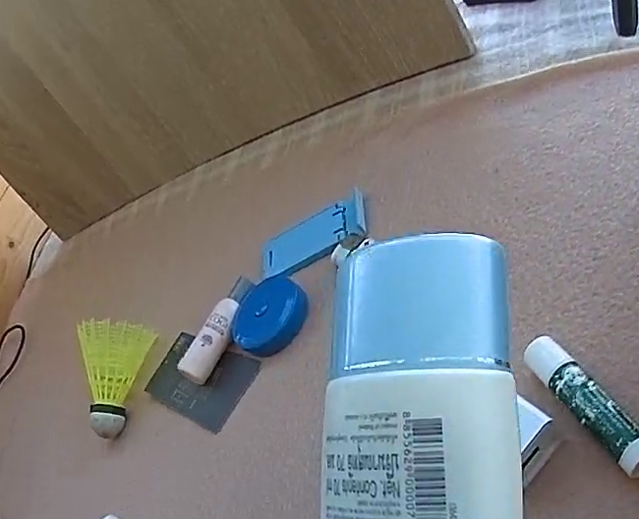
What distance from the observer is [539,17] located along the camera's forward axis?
408mm

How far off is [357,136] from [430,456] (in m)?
0.353

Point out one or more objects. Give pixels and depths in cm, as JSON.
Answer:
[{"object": "pink mat", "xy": [567, 180], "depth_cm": 29.6}, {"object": "yellow shuttlecock", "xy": [112, 372], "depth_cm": 41.0}, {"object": "white bottle", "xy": [420, 494], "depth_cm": 10.7}]

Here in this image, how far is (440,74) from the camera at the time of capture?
0.430 metres

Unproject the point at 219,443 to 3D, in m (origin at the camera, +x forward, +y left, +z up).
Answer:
(0.339, 0.060, -0.105)

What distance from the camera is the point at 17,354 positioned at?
62.1cm

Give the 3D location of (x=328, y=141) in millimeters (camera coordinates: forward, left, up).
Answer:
(465, -5, 92)

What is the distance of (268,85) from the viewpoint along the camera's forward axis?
49.6 centimetres

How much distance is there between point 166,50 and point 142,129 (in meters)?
0.098

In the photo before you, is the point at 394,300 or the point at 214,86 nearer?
the point at 394,300

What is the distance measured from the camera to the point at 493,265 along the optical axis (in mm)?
126

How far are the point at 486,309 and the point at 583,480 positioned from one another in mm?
127

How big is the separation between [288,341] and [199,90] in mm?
278

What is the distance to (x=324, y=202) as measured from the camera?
41.3cm

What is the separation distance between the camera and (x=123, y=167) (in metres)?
0.615

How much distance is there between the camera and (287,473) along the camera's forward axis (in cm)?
29.5

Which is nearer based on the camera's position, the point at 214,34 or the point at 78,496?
the point at 78,496

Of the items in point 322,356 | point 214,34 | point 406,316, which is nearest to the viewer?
point 406,316
